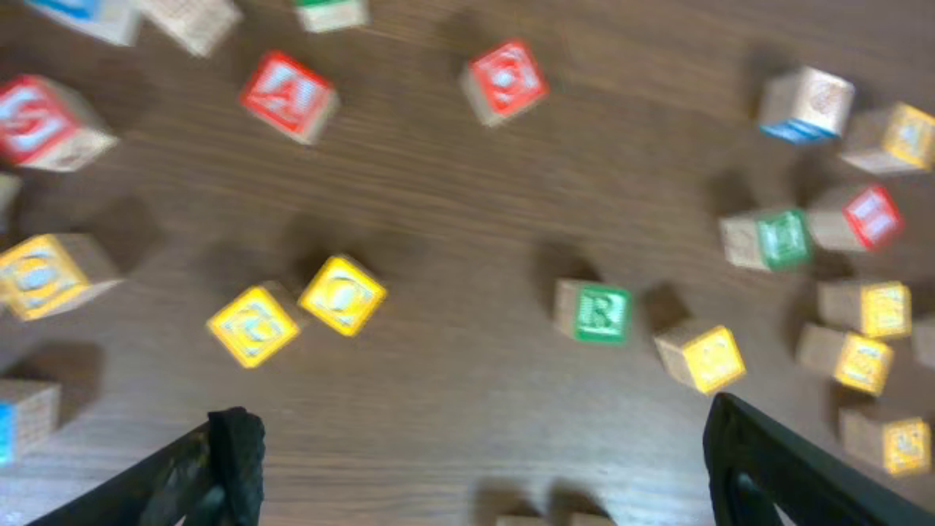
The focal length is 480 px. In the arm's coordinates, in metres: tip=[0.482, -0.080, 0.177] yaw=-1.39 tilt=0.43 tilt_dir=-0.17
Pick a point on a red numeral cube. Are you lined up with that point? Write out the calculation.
Red numeral cube: at (289, 97)
Going straight down, the gripper lands at: (418, 305)
Offset right in the picture ≈ -0.063 m
Offset up in the picture ≈ 0.106 m
Picture right, in the arm's axes = (cos(yaw), sin(yaw)) = (cos(-1.39), sin(-1.39)) = (0.180, -0.984)
Picture up, in the arm's axes = (-sin(yaw), cos(yaw)) = (0.984, 0.180)
Move = offset right × picture right + offset up × picture up = -0.063 × (0.180, -0.984) + 0.106 × (0.984, 0.180) = (0.093, 0.081) m
New position = tip + move = (0.482, -0.080) + (0.093, 0.081) = (0.575, 0.001) m
Length of the move = √(0.093² + 0.081²) = 0.123 m
Lined up (within 0.02 m)? 0.123 ≥ 0.02, so no
